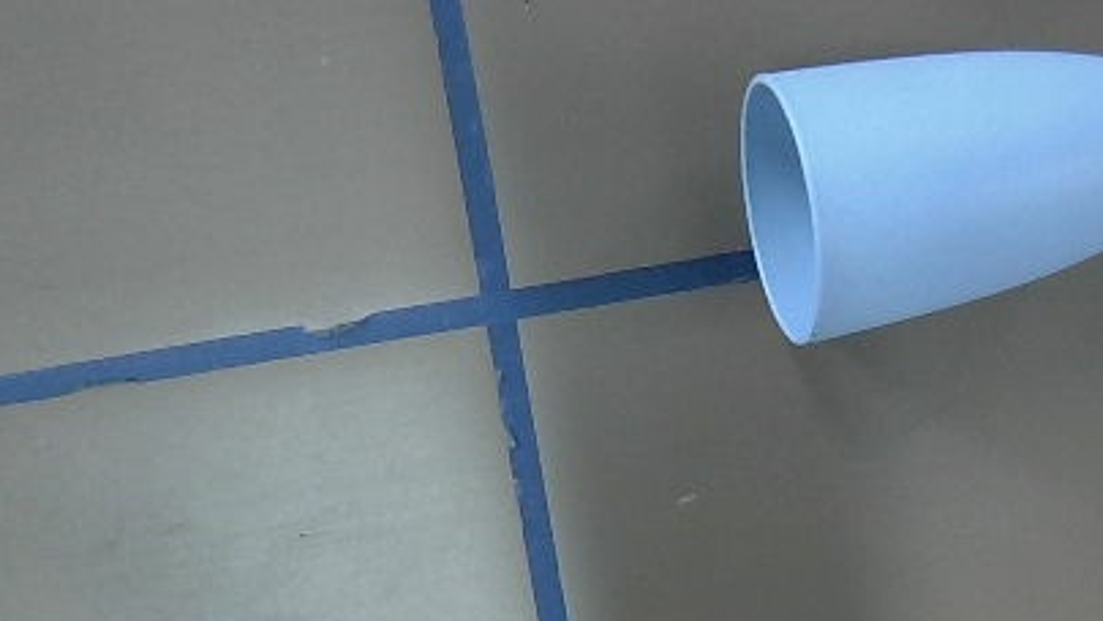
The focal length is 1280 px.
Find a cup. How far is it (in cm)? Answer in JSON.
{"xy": [930, 183], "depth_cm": 33.6}
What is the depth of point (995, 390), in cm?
42.1
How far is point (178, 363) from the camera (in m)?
0.415
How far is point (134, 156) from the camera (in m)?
0.403
